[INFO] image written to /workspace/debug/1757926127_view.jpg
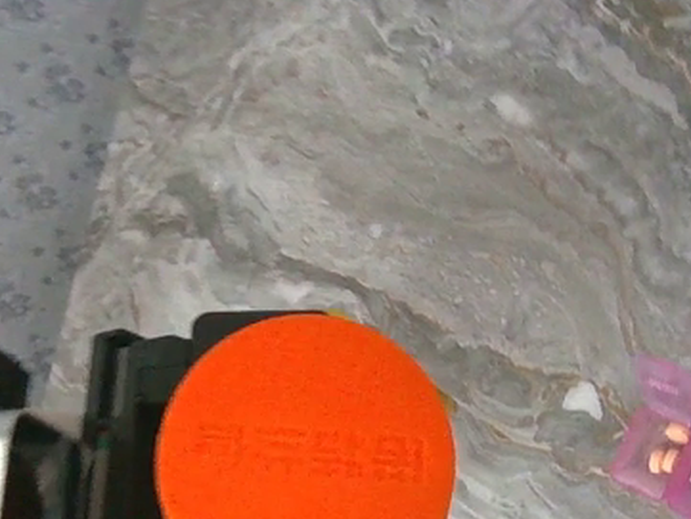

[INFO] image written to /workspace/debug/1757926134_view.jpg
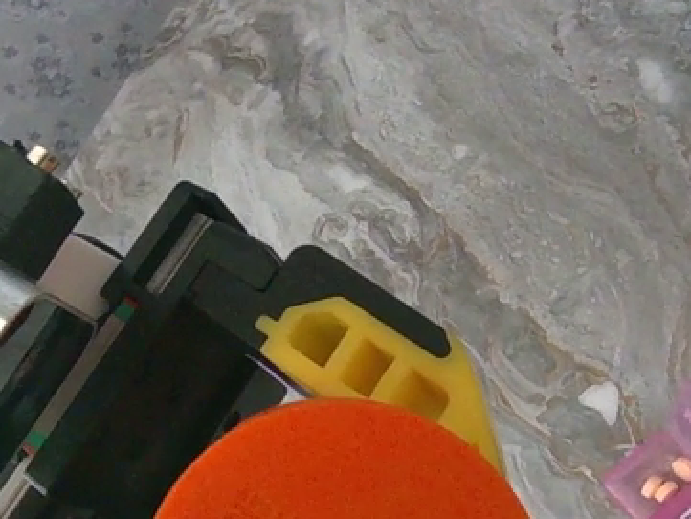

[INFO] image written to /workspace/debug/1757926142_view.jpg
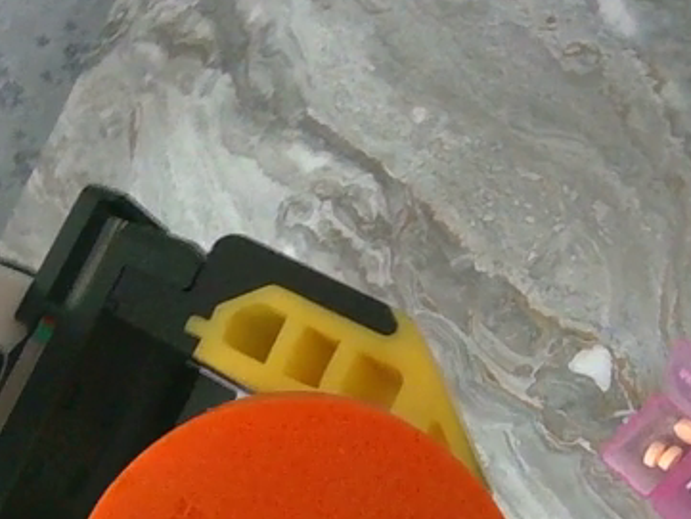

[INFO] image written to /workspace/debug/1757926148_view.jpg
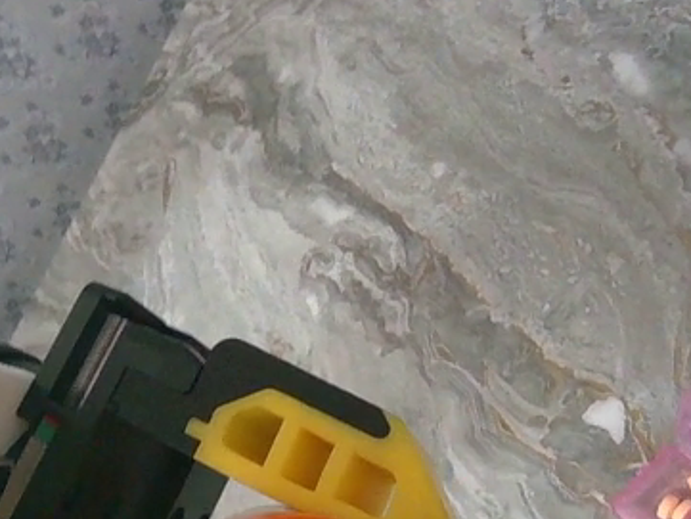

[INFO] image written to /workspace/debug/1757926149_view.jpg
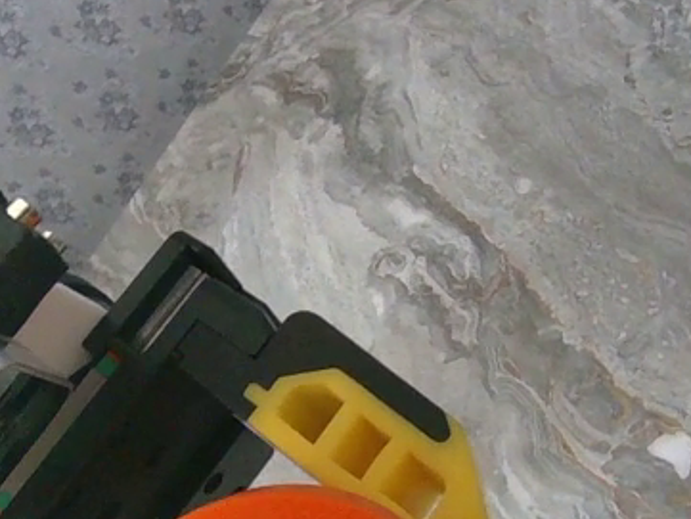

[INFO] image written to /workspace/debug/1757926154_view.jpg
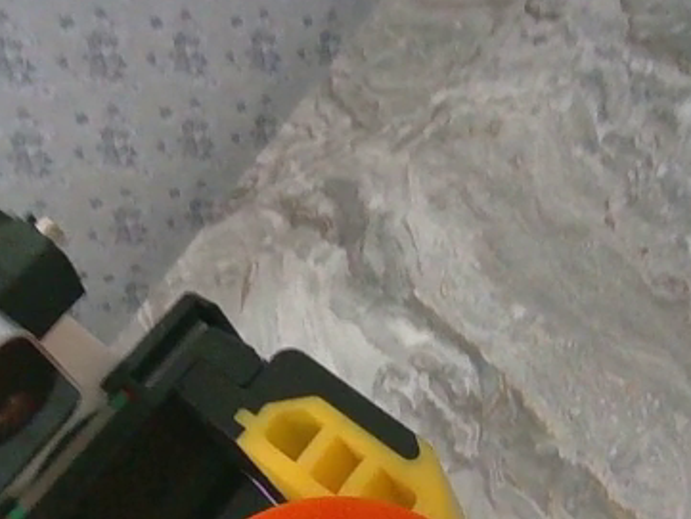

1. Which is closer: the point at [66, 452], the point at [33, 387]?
the point at [33, 387]
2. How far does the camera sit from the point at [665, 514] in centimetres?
39.4 cm
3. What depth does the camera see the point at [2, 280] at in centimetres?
12.6 cm
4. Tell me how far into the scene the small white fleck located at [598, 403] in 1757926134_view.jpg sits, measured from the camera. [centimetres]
38.6 cm
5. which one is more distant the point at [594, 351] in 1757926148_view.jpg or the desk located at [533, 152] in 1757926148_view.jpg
the desk located at [533, 152] in 1757926148_view.jpg
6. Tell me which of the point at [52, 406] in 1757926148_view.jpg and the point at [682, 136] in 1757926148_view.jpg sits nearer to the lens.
the point at [52, 406] in 1757926148_view.jpg
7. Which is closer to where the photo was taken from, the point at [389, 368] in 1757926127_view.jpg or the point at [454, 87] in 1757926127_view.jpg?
the point at [389, 368] in 1757926127_view.jpg
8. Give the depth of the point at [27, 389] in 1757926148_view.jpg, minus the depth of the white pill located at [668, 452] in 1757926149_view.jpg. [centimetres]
-20.2 cm
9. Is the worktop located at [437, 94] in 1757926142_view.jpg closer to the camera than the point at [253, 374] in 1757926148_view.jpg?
no
